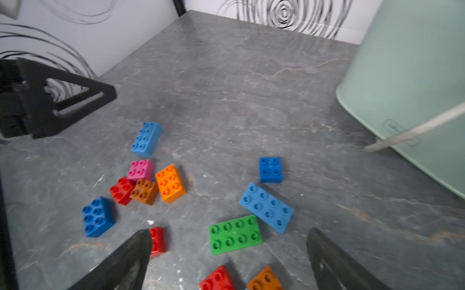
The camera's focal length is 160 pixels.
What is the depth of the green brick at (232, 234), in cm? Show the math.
Real size: about 6.4 cm
Opposite edges: (209, 240), (259, 228)
Size in pixels = sqrt((259 - 209)^2 + (240 - 228)^2) = 51 px
Distance from the camera = focal length * real size / size in pixels = 160 * 6.4 / 51 = 20.1 cm
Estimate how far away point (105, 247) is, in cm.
24.7
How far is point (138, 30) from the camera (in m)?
0.595
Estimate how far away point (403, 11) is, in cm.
16.4
